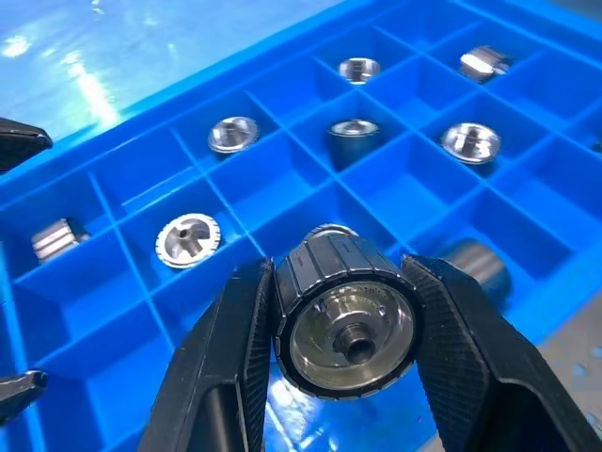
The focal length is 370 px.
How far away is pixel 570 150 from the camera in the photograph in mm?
181

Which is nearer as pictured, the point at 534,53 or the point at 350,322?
the point at 350,322

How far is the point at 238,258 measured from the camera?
7.00 inches

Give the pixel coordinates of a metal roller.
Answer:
[345, 316]

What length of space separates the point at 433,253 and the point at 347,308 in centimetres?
11.9

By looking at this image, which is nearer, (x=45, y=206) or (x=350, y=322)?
(x=350, y=322)

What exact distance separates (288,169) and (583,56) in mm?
169

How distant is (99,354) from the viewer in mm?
164

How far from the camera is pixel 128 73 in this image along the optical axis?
0.306 meters

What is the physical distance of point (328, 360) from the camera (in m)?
0.084

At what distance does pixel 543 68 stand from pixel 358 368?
0.710 feet

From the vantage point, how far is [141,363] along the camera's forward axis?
172 mm

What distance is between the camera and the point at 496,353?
6.1 cm

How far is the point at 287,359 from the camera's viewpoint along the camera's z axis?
81 mm

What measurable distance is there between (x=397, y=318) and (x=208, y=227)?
133mm

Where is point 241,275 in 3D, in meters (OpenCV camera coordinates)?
(-0.012, 0.011, 0.083)

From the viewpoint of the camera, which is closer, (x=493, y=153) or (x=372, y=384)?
(x=372, y=384)

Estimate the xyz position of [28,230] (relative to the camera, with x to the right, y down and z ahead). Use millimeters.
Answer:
(-142, 2, 195)
